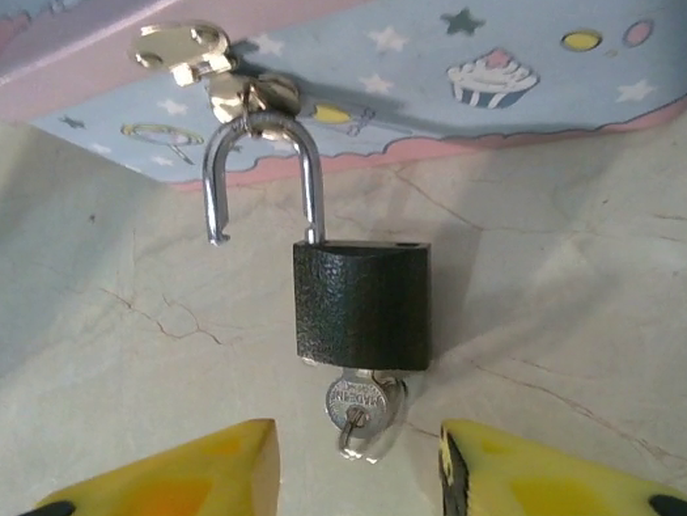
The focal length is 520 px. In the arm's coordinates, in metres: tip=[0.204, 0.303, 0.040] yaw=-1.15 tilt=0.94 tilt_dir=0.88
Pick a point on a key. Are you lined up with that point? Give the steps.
Key: pixel (363, 405)
Spot straight below the gripper: (428, 444)
Error right in the picture ≈ -0.012 m
Error up in the picture ≈ 0.009 m
Picture right, in the arm's axes = (cos(yaw), sin(yaw)) = (cos(-1.15), sin(-1.15)) = (0.408, -0.913)
Picture up, in the arm's axes = (-sin(yaw), cos(yaw)) = (0.913, 0.408)
Move = error right × picture right + error up × picture up = -0.012 × (0.408, -0.913) + 0.009 × (0.913, 0.408) = (0.003, 0.015) m
New position = tip + move = (0.204, 0.303) + (0.003, 0.015) = (0.207, 0.318) m
Length of the move = √(0.003² + 0.015²) = 0.015 m
Lined up (within 0.02 m)? 0.015 < 0.02, so yes
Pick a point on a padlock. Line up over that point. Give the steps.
Padlock: pixel (363, 305)
Spot straight below the gripper: (428, 444)
Error right in the picture ≈ -0.003 m
Error up in the picture ≈ 0.029 m
Picture right, in the arm's axes = (cos(yaw), sin(yaw)) = (cos(-1.15), sin(-1.15)) = (0.408, -0.913)
Picture up, in the arm's axes = (-sin(yaw), cos(yaw)) = (0.913, 0.408)
Move = error right × picture right + error up × picture up = -0.003 × (0.408, -0.913) + 0.029 × (0.913, 0.408) = (0.025, 0.015) m
New position = tip + move = (0.204, 0.303) + (0.025, 0.015) = (0.229, 0.318) m
Length of the move = √(0.025² + 0.015²) = 0.029 m
Lined up already (within 0.02 m)? 0.029 ≥ 0.02, so no
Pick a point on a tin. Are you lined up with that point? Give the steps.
Tin: pixel (487, 54)
Spot straight below the gripper: (428, 444)
Error right in the picture ≈ 0.034 m
Error up in the picture ≈ 0.067 m
Picture right, in the arm's axes = (cos(yaw), sin(yaw)) = (cos(-1.15), sin(-1.15)) = (0.408, -0.913)
Picture up, in the arm's axes = (-sin(yaw), cos(yaw)) = (0.913, 0.408)
Move = error right × picture right + error up × picture up = 0.034 × (0.408, -0.913) + 0.067 × (0.913, 0.408) = (0.075, -0.004) m
New position = tip + move = (0.204, 0.303) + (0.075, -0.004) = (0.279, 0.299) m
Length of the move = √(0.075² + (-0.004)²) = 0.075 m
Lined up (within 0.02 m)? 0.075 ≥ 0.02, so no
